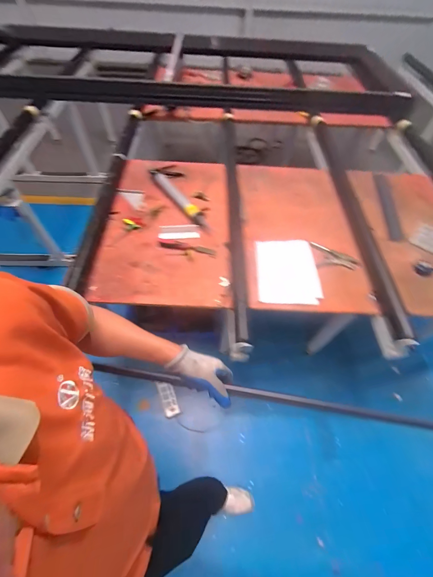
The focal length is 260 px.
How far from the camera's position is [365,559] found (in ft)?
3.757

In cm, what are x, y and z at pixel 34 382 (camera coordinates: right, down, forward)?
(-16.5, 8.5, 23.3)

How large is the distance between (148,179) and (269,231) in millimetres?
644

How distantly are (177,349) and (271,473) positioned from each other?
122.0 centimetres

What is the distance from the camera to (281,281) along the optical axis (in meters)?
1.025

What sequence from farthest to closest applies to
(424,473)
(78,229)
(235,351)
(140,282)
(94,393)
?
(78,229), (424,473), (140,282), (235,351), (94,393)

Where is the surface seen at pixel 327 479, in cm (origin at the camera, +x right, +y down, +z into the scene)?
(56.8, 97.9, 132.4)

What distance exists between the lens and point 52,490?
21.3cm

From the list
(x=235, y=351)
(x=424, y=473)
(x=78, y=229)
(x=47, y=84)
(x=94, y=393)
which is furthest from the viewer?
(x=78, y=229)

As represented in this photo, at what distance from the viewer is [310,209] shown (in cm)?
130.5

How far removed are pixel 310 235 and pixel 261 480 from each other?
1.263 metres

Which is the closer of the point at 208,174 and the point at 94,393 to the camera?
the point at 94,393

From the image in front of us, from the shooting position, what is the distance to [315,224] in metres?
1.298

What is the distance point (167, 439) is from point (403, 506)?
121.8cm

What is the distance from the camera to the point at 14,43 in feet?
3.922

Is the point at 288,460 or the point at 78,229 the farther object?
the point at 78,229

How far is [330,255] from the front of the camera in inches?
41.95

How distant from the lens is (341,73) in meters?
1.749

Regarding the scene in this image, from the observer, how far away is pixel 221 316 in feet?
4.637

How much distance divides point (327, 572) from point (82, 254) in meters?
1.572

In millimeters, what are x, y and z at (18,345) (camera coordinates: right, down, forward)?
(-175, 51, 228)

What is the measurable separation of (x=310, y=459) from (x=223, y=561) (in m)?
0.595
